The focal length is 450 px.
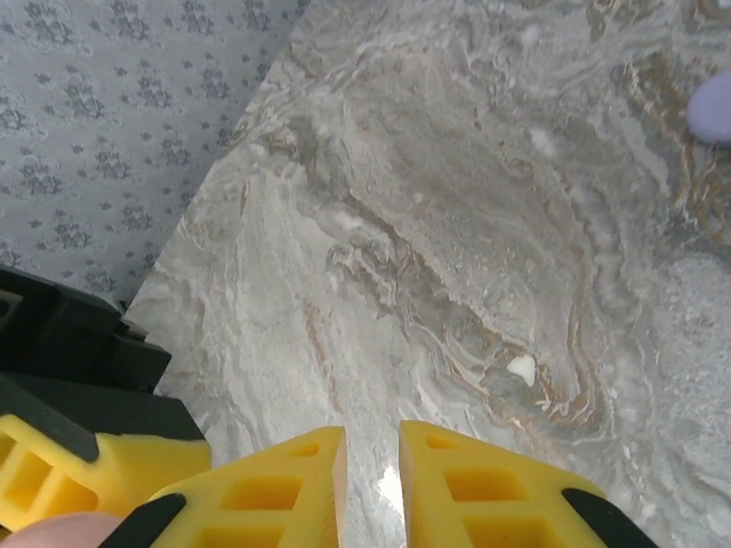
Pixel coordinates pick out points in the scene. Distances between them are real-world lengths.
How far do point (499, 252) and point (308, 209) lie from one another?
22.9 centimetres

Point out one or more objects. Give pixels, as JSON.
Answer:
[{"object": "lilac blob", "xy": [714, 109]}]

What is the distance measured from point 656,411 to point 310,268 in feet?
1.051

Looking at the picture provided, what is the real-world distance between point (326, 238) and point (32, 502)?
1.241ft

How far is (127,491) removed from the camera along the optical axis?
97mm

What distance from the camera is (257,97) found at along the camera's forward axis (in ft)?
2.069

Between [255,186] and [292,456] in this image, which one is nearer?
[292,456]

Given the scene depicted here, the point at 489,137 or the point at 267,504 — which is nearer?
the point at 267,504

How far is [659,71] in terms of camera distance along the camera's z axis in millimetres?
318

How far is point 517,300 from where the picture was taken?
329mm

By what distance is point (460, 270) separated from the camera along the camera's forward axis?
365 millimetres

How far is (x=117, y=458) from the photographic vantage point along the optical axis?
9.9cm

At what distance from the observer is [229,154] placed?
2.062 ft

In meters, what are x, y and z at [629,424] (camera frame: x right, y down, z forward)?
(0.159, 0.091, 0.267)

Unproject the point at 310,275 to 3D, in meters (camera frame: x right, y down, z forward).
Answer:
(-0.059, 0.001, 0.463)

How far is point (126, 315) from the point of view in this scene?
0.668 m

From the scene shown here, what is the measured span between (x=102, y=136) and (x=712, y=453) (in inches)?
27.74

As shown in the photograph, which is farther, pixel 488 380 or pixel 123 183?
pixel 123 183
